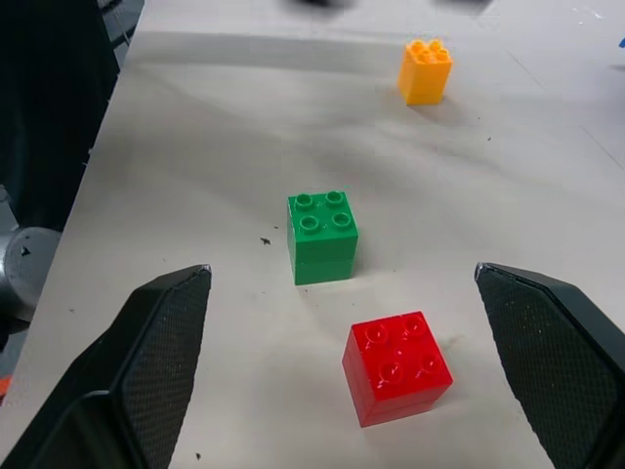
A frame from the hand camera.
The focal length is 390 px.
Edge to edge, the yellow-orange cube at (426,69) spans 4 centimeters.
The straight-line distance between the yellow-orange cube at (426,69) and the red cube at (396,366) is 24 centimeters.
The green cube at (323,238) appears at a camera distance of 18 centimeters.
